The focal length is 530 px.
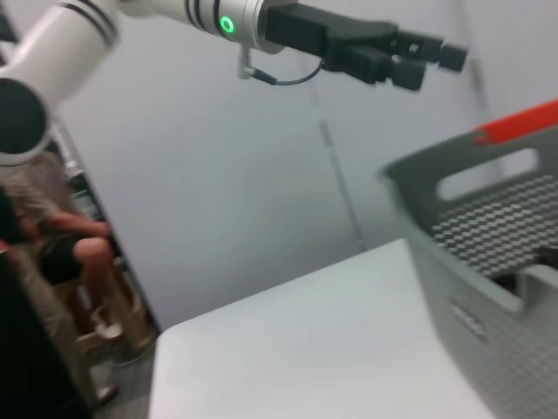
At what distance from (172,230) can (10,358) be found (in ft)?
1.113

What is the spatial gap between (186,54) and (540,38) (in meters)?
0.491

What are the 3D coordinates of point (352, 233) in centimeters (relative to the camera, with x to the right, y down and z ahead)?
(11.8, 3.6, 90.8)

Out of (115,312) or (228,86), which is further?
(115,312)

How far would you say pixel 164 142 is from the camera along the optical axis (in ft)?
2.798

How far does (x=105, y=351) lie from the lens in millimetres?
2214

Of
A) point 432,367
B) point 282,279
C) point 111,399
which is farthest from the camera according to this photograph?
point 111,399

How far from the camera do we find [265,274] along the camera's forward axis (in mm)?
930

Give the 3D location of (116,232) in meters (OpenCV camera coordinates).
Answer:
(-0.289, 0.034, 0.913)

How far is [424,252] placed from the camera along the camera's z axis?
1.453ft

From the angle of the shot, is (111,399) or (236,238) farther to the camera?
(111,399)

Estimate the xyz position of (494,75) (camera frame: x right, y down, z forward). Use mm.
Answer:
(309, -202, 784)

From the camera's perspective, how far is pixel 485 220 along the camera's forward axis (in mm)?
587

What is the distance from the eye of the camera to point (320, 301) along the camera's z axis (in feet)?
2.362

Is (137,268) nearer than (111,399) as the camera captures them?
Yes

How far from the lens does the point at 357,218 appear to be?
35.44 inches

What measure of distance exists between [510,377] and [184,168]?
0.622 metres

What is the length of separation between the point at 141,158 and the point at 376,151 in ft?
1.256

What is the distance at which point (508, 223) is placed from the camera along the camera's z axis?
591 millimetres

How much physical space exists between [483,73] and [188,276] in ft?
1.918

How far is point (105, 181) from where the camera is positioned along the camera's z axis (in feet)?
2.877

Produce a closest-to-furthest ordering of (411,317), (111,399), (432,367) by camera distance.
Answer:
(432,367)
(411,317)
(111,399)

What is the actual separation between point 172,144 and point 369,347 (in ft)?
1.517
